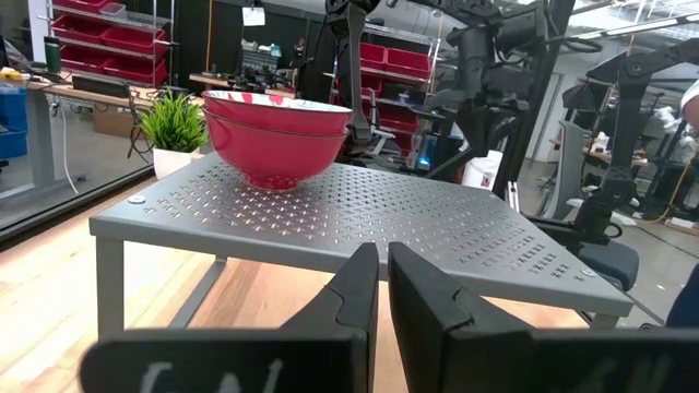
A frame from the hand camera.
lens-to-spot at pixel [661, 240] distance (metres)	3.78
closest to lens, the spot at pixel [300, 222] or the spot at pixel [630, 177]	spot at pixel [300, 222]
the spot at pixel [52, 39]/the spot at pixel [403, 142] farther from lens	spot at pixel [403, 142]
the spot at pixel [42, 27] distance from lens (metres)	3.49
